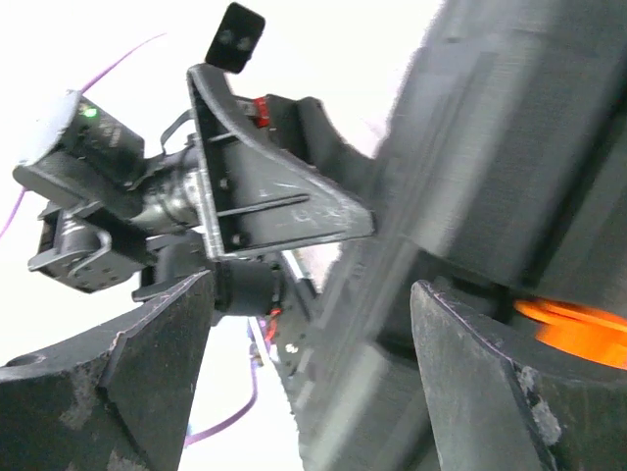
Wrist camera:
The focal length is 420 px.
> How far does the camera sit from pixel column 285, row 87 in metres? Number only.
0.567
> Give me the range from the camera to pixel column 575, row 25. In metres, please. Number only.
0.157
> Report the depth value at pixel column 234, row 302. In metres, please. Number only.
0.444
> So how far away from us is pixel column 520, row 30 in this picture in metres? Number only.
0.165
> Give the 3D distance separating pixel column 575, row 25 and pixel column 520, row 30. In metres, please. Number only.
0.019
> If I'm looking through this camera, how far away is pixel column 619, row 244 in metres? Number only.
0.183
